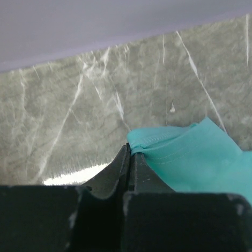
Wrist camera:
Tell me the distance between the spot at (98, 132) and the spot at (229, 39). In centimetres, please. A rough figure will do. 19 centimetres
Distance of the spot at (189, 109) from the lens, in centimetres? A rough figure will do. 24 centimetres
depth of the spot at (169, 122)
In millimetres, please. 237 millimetres
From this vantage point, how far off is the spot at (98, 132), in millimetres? 240 millimetres
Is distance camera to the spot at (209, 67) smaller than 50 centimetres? Yes
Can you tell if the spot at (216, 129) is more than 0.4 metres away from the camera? No
